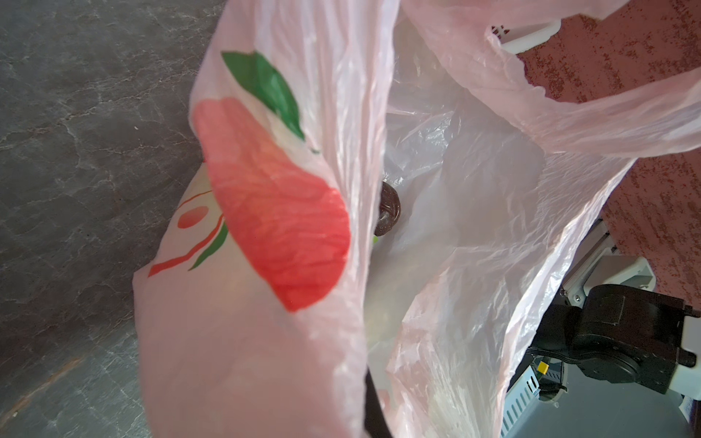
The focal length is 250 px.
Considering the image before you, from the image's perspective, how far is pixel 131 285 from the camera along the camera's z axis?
21.6 cm

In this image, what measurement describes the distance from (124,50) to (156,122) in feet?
0.252

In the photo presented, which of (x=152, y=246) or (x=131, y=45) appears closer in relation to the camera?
(x=152, y=246)

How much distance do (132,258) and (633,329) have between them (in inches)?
18.26

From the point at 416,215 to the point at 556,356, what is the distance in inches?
8.40

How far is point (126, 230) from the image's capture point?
22.2 cm

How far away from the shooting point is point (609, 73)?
0.420m

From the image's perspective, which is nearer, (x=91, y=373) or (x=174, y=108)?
(x=91, y=373)

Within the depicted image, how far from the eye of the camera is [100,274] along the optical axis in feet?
0.688

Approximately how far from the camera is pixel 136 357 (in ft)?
0.682

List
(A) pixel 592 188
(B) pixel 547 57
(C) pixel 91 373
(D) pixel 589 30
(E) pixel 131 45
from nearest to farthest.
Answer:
1. (A) pixel 592 188
2. (C) pixel 91 373
3. (E) pixel 131 45
4. (D) pixel 589 30
5. (B) pixel 547 57

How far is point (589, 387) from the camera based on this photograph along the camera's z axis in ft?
1.298

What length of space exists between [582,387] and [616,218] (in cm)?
30.6

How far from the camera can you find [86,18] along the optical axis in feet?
0.792

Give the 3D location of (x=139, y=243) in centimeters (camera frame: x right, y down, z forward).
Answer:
(-19.0, 2.2, 22.3)

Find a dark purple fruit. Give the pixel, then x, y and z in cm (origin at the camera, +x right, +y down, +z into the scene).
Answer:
[389, 208], at (4.4, -0.9, 26.3)

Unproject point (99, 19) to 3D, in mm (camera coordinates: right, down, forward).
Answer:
(-249, -185, 246)

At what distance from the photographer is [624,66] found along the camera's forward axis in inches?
15.92
